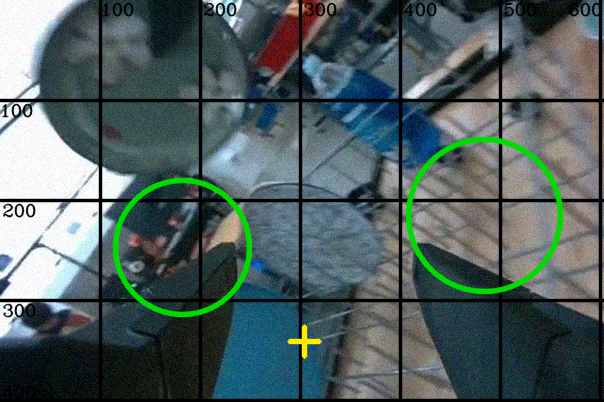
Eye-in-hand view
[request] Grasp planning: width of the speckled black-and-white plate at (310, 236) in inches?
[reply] 8.3 inches
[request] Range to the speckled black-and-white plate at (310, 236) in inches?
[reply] 22.3 inches
